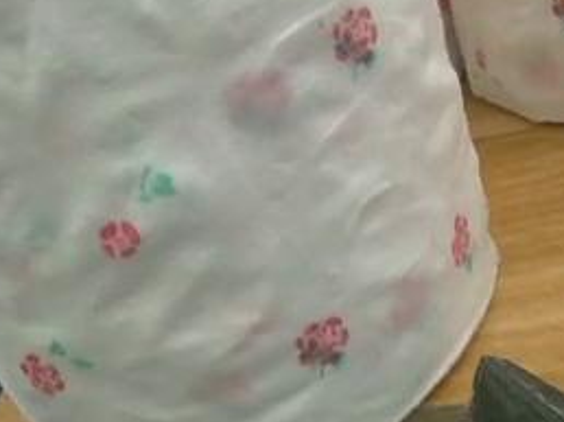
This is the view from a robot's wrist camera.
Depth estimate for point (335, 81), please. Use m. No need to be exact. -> It's 0.13 m away.
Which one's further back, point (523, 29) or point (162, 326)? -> Point (523, 29) lies farther out.
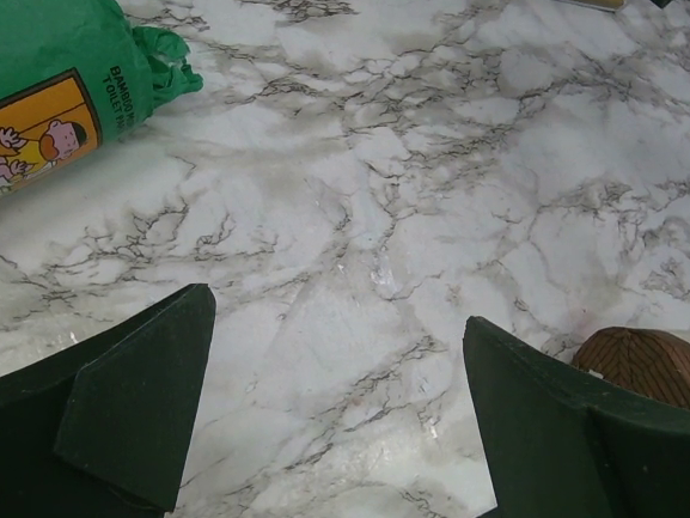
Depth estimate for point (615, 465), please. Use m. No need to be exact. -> It's 0.07 m away.
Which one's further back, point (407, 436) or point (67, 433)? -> Point (407, 436) lies farther out.
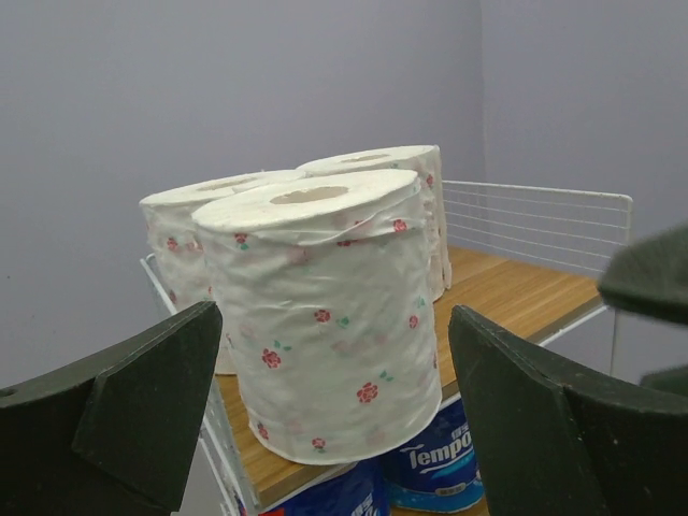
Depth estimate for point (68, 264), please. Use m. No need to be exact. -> It's 0.41 m away.
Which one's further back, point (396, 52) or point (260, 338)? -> Point (396, 52) lies farther out.
